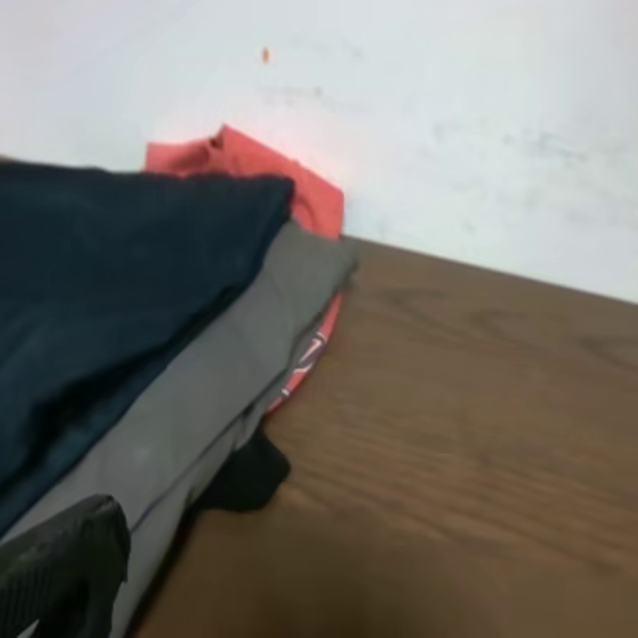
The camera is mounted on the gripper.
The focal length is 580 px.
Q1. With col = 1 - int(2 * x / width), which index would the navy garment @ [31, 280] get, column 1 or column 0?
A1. Column 1

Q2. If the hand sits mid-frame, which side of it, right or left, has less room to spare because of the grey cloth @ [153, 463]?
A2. Left

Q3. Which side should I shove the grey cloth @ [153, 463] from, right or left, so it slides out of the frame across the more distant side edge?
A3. Left

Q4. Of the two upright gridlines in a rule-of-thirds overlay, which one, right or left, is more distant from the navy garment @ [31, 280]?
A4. Right

